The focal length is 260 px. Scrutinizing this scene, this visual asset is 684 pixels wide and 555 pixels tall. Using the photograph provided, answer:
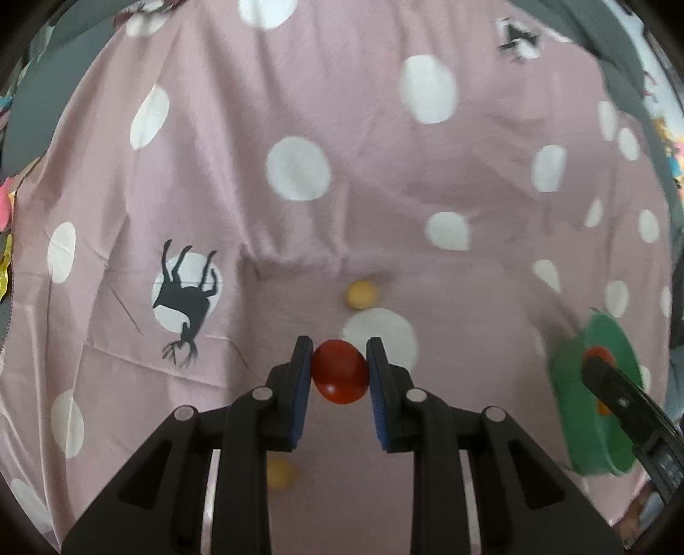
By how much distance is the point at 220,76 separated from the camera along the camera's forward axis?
173 mm

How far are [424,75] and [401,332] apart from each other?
0.25 meters

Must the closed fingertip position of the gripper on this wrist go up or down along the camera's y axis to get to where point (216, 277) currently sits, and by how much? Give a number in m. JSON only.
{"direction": "up", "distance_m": 0.036}

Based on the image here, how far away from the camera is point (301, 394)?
87mm

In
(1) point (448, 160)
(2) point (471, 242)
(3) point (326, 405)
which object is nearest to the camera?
(3) point (326, 405)

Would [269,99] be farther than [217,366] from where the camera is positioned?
Yes

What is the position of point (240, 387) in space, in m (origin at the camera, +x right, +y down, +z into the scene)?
(-0.070, 0.074, 0.160)

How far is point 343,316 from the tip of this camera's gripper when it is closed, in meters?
0.10

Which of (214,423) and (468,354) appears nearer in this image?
(214,423)

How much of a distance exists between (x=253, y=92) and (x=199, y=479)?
0.28 meters

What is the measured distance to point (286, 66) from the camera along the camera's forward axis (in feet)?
0.62

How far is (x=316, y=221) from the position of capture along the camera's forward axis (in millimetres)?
236

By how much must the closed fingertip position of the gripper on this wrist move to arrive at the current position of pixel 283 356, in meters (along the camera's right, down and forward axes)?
(-0.047, 0.027, 0.069)

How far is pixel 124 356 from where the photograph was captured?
0.526 ft

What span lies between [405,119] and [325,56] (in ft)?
0.34

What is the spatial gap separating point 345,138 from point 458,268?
0.18 m

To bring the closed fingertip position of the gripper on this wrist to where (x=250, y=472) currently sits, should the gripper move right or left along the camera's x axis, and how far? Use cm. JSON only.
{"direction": "left", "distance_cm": 2.1}

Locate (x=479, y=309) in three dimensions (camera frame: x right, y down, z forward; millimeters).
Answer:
(145, 32, 249)

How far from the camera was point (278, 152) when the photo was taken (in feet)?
0.73

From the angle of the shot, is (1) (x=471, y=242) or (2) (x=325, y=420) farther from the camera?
(1) (x=471, y=242)

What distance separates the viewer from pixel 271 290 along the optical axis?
22.9 cm

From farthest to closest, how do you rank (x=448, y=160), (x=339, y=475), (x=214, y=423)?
(x=448, y=160) > (x=339, y=475) > (x=214, y=423)

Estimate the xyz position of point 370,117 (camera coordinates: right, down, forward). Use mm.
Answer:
(28, -162, 226)

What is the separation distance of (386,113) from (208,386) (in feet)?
0.93

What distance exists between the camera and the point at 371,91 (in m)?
0.21

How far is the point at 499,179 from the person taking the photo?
0.26 meters

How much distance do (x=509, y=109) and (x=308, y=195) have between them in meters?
0.24
